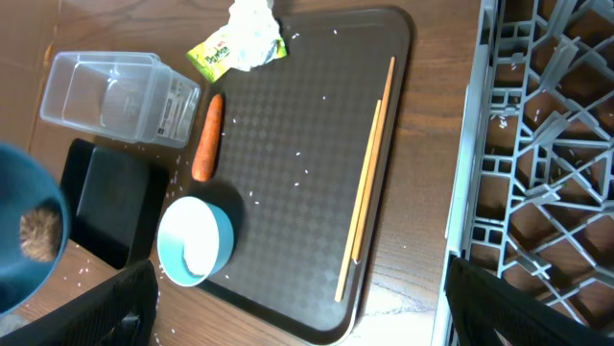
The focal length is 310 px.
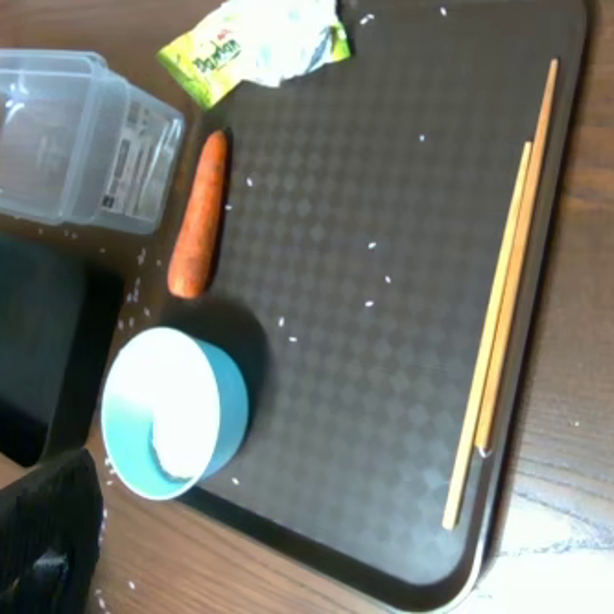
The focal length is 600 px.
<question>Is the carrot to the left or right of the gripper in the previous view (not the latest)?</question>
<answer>left</answer>
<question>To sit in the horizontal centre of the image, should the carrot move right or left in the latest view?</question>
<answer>right</answer>
